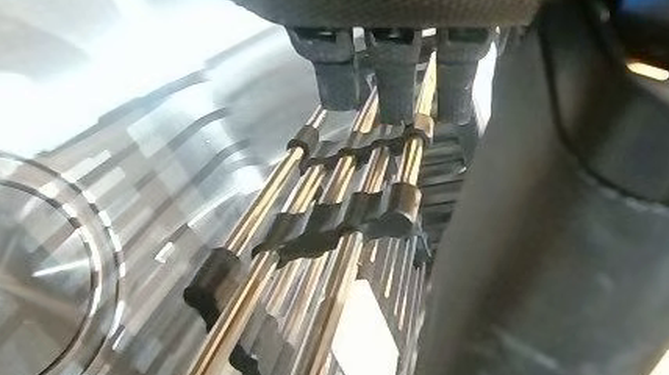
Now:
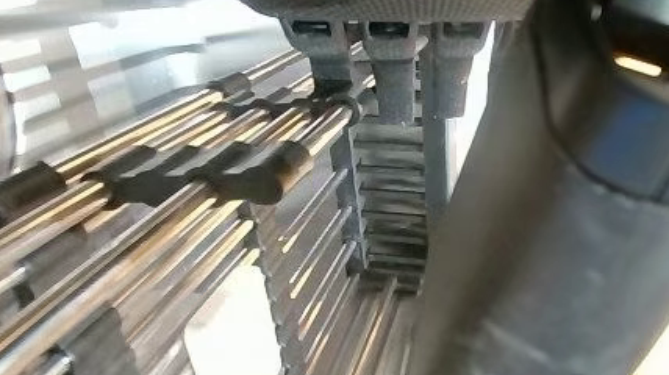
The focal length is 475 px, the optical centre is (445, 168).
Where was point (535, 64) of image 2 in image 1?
on the gripper
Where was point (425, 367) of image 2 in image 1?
on the gripper
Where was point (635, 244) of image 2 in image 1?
on the gripper
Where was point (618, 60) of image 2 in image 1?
on the gripper
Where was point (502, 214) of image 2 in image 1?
on the gripper
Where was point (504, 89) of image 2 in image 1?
on the gripper
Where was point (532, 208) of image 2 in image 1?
on the gripper
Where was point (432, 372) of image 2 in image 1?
on the gripper
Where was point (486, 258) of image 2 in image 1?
on the gripper
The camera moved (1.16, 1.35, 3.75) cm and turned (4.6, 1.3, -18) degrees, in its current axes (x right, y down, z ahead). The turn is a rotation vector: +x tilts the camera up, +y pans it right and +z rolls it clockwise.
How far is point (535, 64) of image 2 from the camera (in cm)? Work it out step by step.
Same point in image 1: it moves with the camera, so can't triangulate
Depth by eye ≈ 5.2 cm
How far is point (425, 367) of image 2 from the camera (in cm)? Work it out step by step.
Same point in image 1: it moves with the camera, so can't triangulate
Depth by eye ≈ 7.3 cm
